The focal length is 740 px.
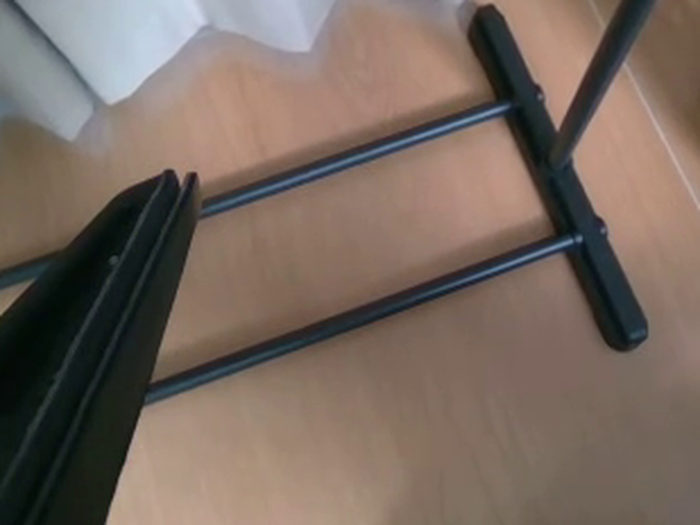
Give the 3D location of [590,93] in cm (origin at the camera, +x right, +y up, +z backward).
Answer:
(20.1, 14.1, -60.1)

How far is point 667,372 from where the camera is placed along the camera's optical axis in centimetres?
72.1

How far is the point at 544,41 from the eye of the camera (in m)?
0.833

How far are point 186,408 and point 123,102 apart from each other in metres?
0.347

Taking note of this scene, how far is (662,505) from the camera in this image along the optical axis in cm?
68.7

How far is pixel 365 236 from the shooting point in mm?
783

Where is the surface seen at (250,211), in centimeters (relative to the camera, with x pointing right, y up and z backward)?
(-10.3, 5.6, -80.0)

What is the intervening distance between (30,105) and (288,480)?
0.434 m

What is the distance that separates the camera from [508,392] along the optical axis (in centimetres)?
72.8

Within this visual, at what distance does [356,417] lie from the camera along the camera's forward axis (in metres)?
0.733

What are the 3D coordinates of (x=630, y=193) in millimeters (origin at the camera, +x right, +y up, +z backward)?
(302, 75, -776)

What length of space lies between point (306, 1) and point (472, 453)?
18.82 inches

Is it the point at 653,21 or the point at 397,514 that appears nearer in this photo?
the point at 397,514

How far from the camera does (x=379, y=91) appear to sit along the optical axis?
83.0 centimetres

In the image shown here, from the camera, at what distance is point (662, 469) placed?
69.7 cm

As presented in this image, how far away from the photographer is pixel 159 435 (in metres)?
0.743

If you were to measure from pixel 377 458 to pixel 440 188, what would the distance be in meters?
0.284

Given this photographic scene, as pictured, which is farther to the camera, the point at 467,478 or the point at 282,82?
the point at 282,82

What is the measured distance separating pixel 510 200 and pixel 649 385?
0.233 metres

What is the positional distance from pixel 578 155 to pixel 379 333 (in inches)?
11.46

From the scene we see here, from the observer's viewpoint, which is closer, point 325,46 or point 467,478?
point 467,478
